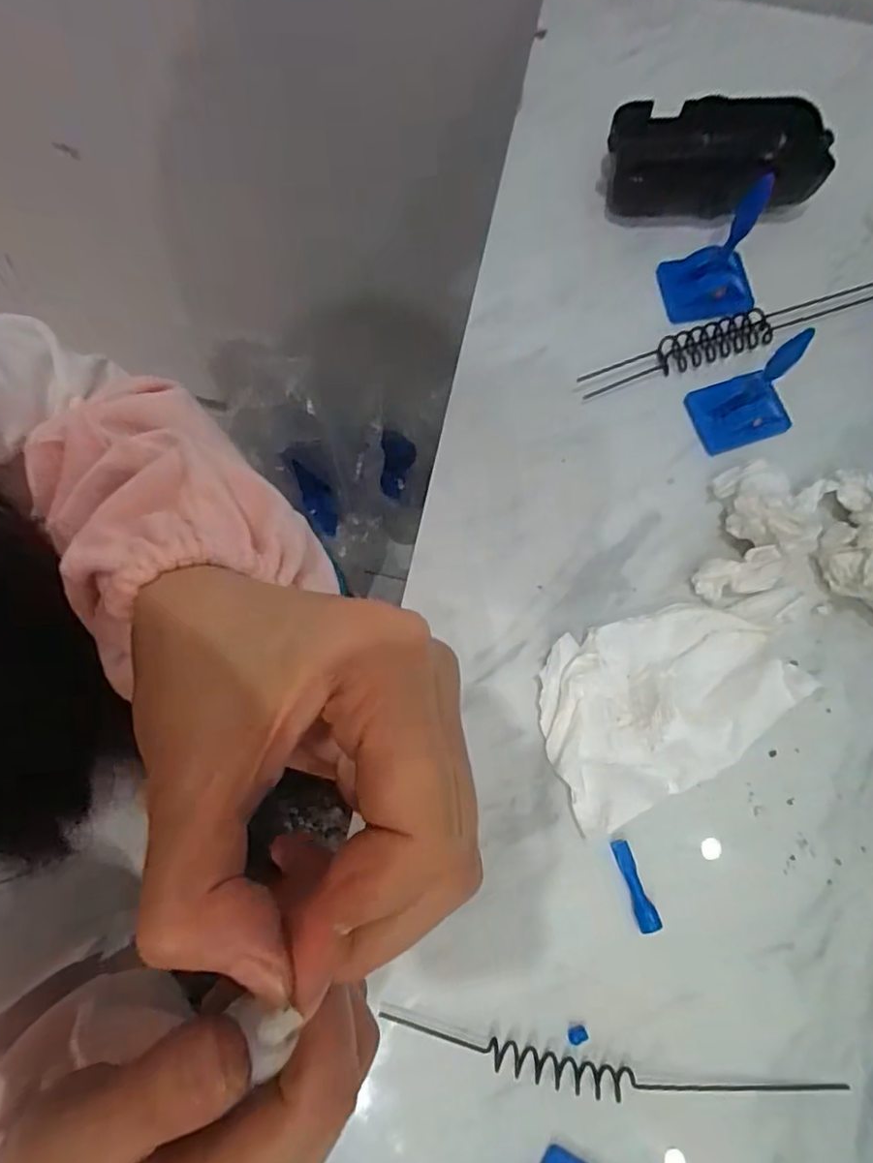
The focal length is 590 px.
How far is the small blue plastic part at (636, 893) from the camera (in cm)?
25.1
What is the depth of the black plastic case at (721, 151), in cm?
31.0
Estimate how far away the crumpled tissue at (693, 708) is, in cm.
26.0
